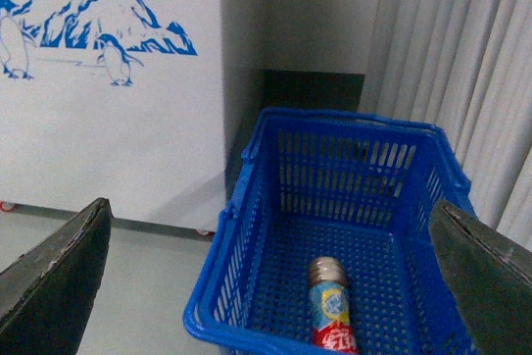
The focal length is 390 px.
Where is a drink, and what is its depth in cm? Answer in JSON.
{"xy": [332, 314], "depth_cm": 56.8}
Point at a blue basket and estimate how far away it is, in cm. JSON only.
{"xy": [216, 297], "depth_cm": 41.7}
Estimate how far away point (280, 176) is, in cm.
74.5
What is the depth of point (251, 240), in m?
0.597
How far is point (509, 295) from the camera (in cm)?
7.4
